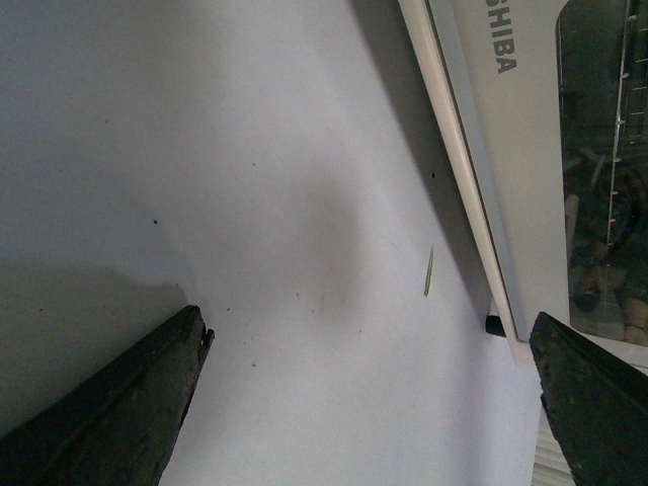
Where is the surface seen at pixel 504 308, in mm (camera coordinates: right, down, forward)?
(119, 39, 265)

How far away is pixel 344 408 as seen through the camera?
168 millimetres

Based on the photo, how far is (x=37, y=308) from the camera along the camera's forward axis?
75 mm

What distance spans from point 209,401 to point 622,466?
91 mm

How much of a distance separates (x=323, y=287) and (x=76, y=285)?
8.5 centimetres

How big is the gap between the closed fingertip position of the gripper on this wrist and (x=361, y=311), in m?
0.074

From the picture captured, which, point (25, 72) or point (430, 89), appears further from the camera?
point (430, 89)

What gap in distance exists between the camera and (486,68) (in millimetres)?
137

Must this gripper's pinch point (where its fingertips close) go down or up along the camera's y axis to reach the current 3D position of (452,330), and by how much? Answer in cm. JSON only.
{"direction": "down", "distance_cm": 3.9}

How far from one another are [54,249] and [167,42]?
0.174 feet

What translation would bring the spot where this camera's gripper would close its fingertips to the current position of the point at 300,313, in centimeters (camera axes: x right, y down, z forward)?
(-1.8, 0.4, 3.7)

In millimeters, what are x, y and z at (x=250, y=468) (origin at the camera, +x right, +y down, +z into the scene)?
(-22, 67, 122)

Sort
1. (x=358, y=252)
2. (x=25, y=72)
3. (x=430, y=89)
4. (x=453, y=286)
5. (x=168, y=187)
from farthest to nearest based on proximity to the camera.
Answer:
1. (x=453, y=286)
2. (x=358, y=252)
3. (x=430, y=89)
4. (x=168, y=187)
5. (x=25, y=72)

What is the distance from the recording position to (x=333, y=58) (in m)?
0.145

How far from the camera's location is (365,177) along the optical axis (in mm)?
170

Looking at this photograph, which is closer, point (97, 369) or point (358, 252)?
point (97, 369)

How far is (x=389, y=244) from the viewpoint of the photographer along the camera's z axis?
194 mm

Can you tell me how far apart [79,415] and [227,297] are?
50 millimetres

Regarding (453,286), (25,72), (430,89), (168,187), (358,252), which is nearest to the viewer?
(25,72)

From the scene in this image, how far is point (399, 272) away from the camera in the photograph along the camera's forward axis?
20.5cm

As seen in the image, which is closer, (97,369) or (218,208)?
(97,369)

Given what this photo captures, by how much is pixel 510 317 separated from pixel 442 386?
0.066 meters

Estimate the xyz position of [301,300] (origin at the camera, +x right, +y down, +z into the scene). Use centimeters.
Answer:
(-0.8, 1.7, 13.8)

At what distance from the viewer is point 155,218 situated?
0.093 meters

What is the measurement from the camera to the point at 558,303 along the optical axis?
0.237 m

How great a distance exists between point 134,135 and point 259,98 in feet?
0.135

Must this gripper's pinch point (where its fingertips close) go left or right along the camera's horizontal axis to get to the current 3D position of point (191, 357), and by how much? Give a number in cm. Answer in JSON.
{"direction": "left", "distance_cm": 3.9}
